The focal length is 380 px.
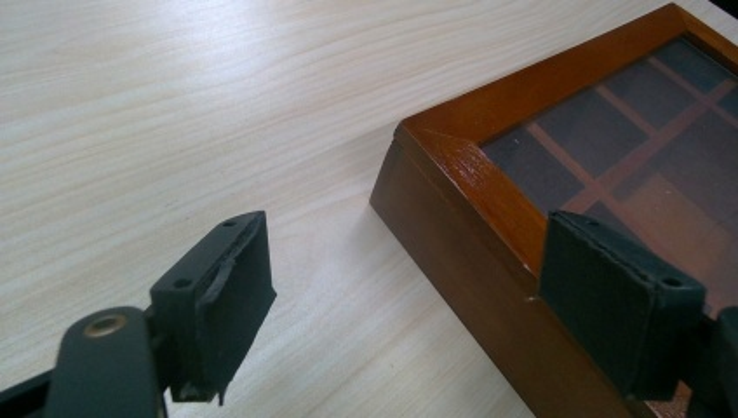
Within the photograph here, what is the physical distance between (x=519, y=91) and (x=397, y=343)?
13.1 cm

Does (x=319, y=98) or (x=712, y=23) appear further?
(x=712, y=23)

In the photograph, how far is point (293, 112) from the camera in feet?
0.73

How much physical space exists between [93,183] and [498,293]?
0.616 ft

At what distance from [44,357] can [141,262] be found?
4.5 centimetres

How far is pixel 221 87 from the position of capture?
22.0 centimetres

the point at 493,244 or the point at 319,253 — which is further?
the point at 319,253

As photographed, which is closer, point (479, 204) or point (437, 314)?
point (479, 204)

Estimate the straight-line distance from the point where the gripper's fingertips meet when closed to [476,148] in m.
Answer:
0.06

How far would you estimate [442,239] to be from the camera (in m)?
0.16

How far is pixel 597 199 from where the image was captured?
16.6cm

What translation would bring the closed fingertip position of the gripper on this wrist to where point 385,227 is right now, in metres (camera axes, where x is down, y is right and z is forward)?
(0.002, -0.001, 0.082)

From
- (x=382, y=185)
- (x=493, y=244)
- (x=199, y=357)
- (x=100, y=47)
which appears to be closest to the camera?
(x=199, y=357)

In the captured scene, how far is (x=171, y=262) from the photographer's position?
0.542 feet

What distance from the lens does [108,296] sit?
0.15 m

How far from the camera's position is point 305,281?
172 millimetres

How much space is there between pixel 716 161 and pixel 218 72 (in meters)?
0.28

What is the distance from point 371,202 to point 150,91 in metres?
0.14

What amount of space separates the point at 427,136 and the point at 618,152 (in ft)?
0.34

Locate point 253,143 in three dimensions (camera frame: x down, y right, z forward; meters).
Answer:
(-0.036, -0.063, 0.205)

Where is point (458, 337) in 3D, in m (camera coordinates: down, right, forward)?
(0.059, 0.041, 0.174)

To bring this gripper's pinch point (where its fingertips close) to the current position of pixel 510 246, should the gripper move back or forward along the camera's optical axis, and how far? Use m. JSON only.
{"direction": "forward", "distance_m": 0.022}

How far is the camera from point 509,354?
6.27 inches

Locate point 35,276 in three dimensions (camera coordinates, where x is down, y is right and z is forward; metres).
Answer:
(0.027, -0.134, 0.151)

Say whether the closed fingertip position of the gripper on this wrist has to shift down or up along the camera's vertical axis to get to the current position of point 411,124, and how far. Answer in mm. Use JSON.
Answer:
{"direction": "up", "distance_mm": 42}

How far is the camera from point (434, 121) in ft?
0.52

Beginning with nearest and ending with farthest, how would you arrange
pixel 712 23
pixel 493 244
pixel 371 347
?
pixel 493 244
pixel 371 347
pixel 712 23
